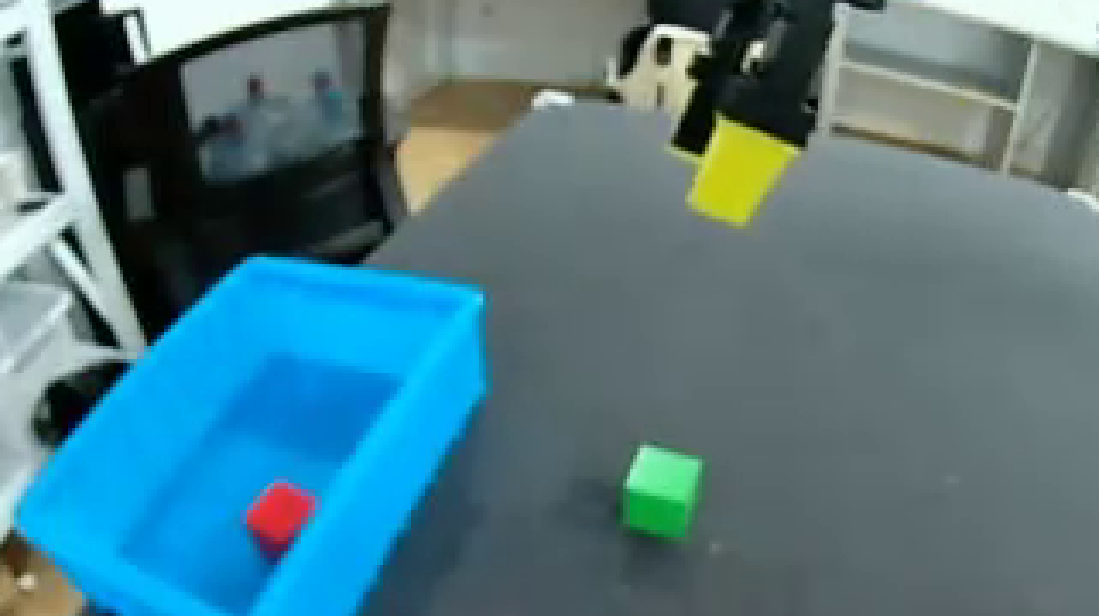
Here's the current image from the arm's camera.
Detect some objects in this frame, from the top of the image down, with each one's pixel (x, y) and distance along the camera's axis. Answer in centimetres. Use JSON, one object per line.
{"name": "black mesh chair", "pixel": [210, 155], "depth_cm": 92.6}
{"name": "green cube", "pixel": [662, 484], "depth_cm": 34.1}
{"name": "red cube", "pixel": [279, 515], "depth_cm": 30.4}

